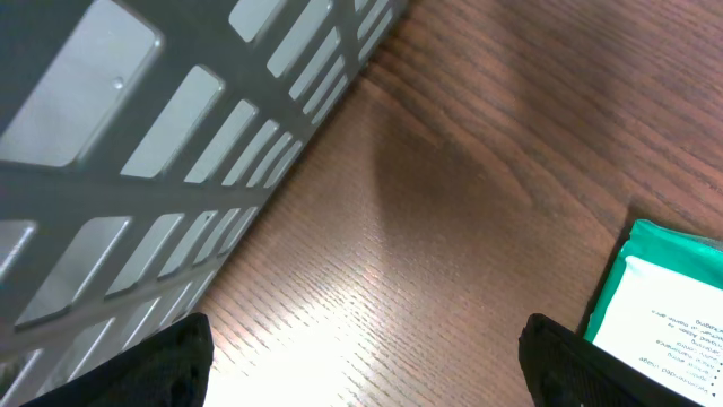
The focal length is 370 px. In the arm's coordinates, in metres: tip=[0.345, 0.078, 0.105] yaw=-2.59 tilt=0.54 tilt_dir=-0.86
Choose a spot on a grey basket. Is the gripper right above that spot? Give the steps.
Grey basket: at (116, 152)
Spot straight below the gripper: (381, 279)
Gap right in the image ~ -0.054 m
Gap up in the image ~ 0.044 m
Image right, in the arm's axes = (cos(yaw), sin(yaw)) = (cos(-2.59), sin(-2.59)) = (-0.852, -0.524)
Image up, in the arm's axes = (-sin(yaw), cos(yaw)) = (0.524, -0.852)
Move = gap right * image right + gap up * image up = -0.054 * (-0.852, -0.524) + 0.044 * (0.524, -0.852) = (0.069, -0.009) m
Target = tip + move = (0.345, 0.078) + (0.069, -0.009) = (0.414, 0.069) m
Length of the move = sqrt(0.069**2 + (-0.009)**2) = 0.070 m
Lined up (within 0.02 m)? 0.070 >= 0.02, so no
